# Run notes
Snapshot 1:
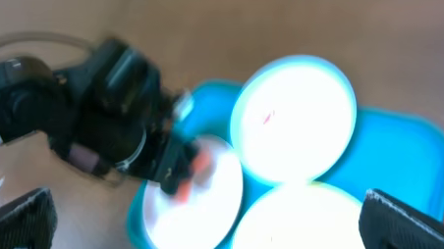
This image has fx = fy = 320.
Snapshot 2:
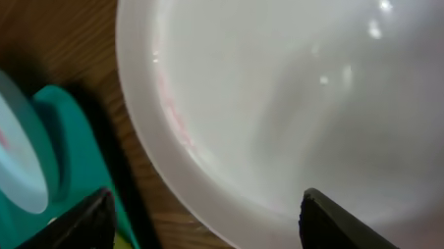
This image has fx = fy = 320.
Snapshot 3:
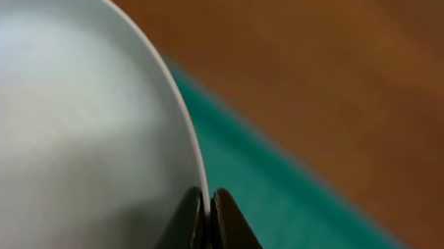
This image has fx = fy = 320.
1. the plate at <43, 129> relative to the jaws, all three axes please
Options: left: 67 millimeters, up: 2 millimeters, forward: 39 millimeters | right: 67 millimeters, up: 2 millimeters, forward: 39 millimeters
left: 67 millimeters, up: 2 millimeters, forward: 39 millimeters
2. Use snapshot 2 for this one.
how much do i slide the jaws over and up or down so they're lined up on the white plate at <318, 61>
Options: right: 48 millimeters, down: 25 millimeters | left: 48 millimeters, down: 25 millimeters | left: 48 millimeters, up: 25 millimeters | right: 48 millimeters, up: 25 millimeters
right: 48 millimeters, up: 25 millimeters
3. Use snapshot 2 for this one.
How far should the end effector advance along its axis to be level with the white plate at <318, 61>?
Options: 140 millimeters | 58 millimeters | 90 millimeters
58 millimeters
